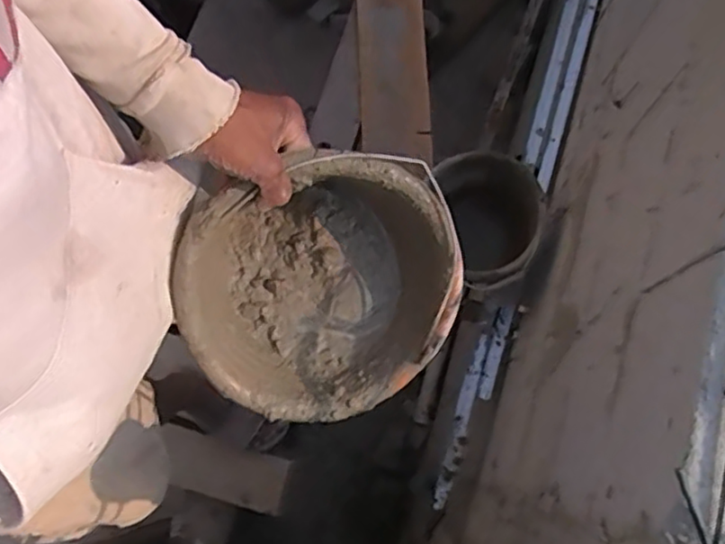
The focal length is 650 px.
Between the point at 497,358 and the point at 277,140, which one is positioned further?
the point at 497,358

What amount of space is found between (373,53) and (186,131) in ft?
4.094

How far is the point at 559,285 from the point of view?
1195 millimetres

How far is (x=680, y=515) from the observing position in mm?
520

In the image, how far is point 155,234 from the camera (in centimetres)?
53.0

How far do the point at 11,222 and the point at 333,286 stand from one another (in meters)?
0.382

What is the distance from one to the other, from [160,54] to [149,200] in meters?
0.121

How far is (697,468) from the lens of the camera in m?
0.523

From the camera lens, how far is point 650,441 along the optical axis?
60.4 cm

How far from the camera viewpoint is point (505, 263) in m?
1.417

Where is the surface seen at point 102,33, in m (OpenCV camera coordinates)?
(-0.176, -0.161, 0.439)

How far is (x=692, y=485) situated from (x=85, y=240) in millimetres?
490

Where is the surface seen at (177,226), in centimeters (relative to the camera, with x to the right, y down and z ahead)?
(-15.8, -3.9, 55.5)

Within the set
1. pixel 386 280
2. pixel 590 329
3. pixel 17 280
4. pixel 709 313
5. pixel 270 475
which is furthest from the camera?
pixel 270 475

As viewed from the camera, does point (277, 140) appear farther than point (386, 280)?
No

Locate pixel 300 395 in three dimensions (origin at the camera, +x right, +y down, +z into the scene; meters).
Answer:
(-0.060, 0.120, 0.626)

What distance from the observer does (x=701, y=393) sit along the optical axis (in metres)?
0.537

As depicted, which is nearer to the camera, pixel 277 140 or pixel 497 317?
pixel 277 140

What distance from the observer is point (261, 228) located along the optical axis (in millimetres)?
685

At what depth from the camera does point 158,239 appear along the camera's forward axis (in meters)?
0.537

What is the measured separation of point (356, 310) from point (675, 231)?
1.174ft

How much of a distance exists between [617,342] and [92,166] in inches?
24.61

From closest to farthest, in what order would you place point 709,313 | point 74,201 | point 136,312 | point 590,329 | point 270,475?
point 74,201, point 136,312, point 709,313, point 590,329, point 270,475
